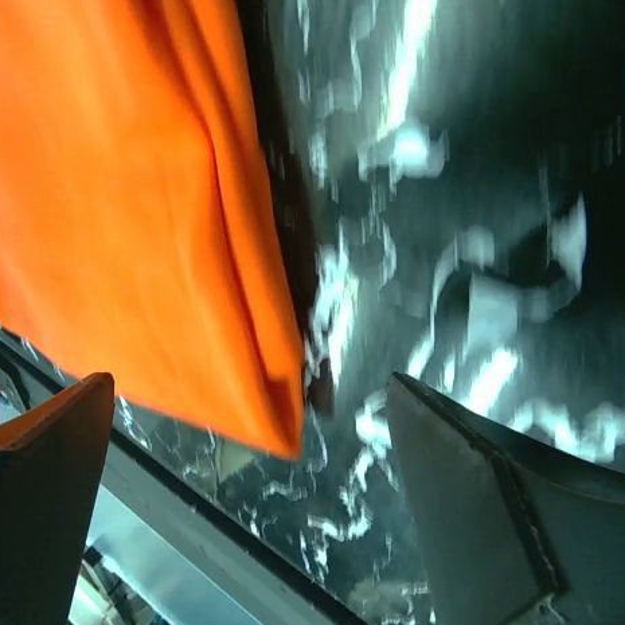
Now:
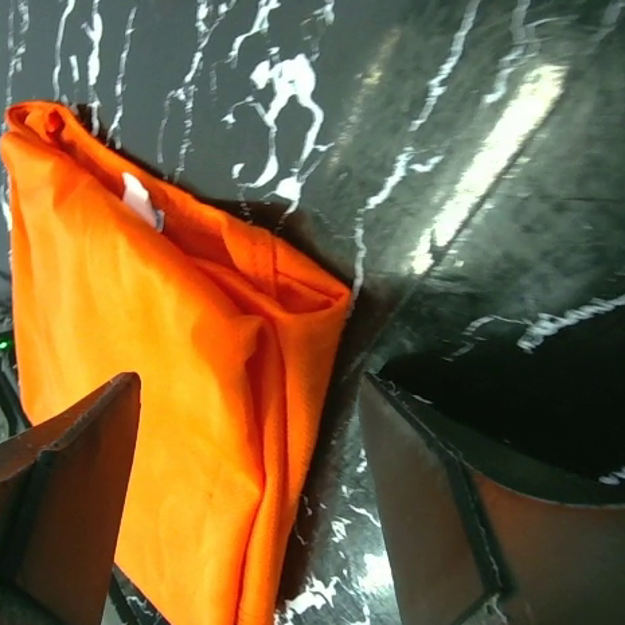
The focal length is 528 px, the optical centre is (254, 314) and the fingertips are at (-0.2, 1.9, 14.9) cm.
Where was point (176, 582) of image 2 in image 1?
[188, 365]
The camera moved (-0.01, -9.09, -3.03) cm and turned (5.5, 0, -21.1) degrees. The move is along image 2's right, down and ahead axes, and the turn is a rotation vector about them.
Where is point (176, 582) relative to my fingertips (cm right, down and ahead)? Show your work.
Same point in image 1: (188, 365)
Lens distortion: small
Without the rotation = (188, 365) rotated by (-5.5, 0, 21.1) degrees = (164, 388)
Disparity in y = 388 - 582 = -194 px
Pixels from centre = 388 - 314 = 74 px
Depth = (focal length * move down - pixels from centre * move ahead) / disparity = (528 * (-9.09) - 74 * (-3.03)) / (-194) = (-4799.52 - (-224.22)) / (-194) = -4575.3 / (-194) = 23.6 cm
Right of the camera = (x - centre x) * depth / focal length = (176 - 254) * 23.6 / 528 = -3.5 cm
Down from the camera = (y - centre y) * depth / focal length = (582 - 314) * 23.6 / 528 = 12.0 cm
Offset = (right, down, depth) - fingertips = (-3.5, 12.0, 23.6) - (-0.2, 1.9, 14.9) = (-3.3, 10.1, 8.7) cm
Between the fingers? no
